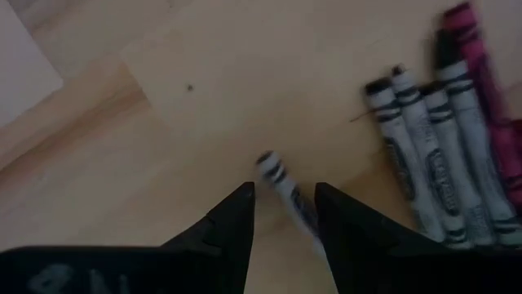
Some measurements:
Would tapping the grey-wrapped crayon @ (421, 131) from the right move it closer to the middle of the image? -> yes
Is the grey-wrapped crayon @ (421, 131) lost if only the right half of the frame is kept? -> no
